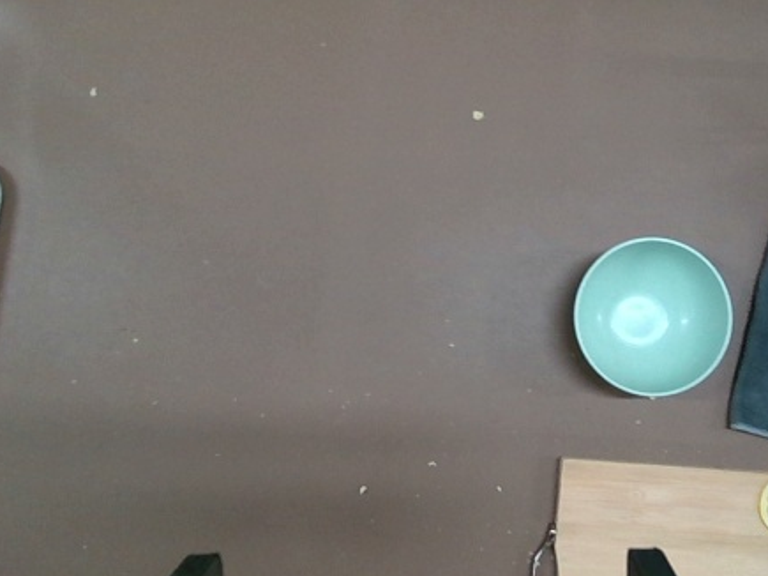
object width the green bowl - 134 mm
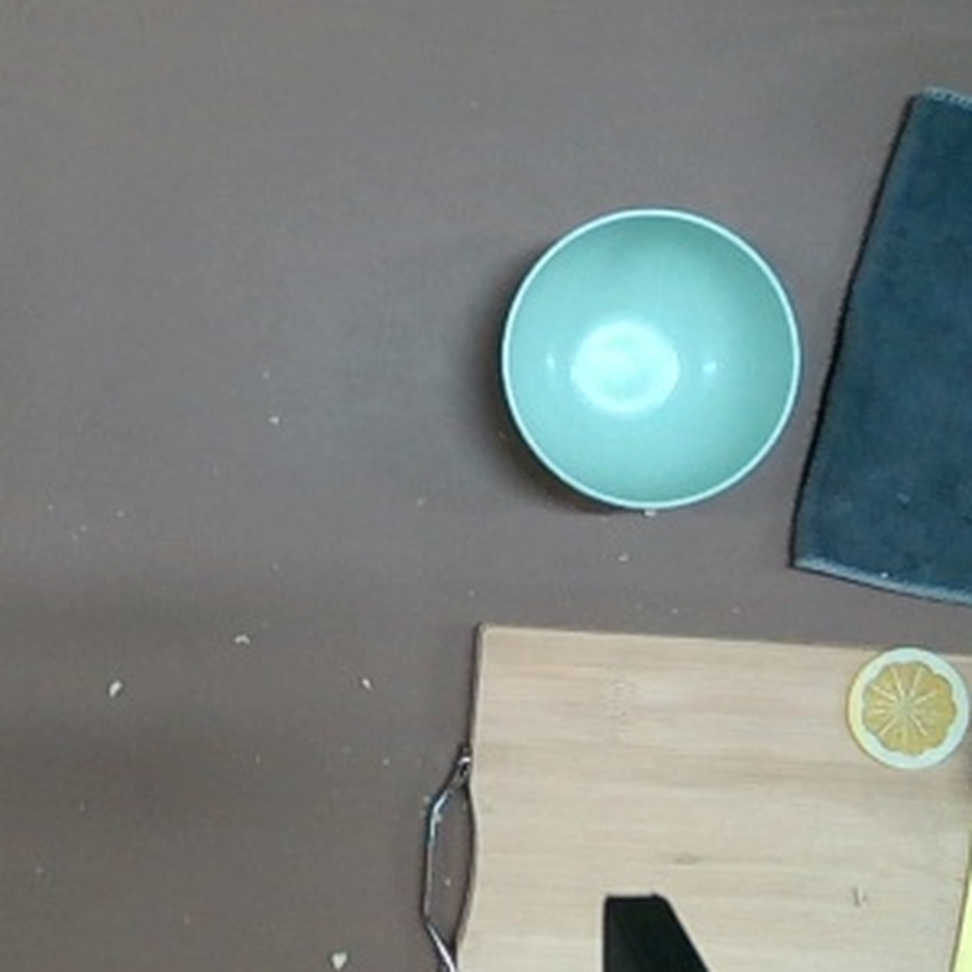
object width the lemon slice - 58 mm
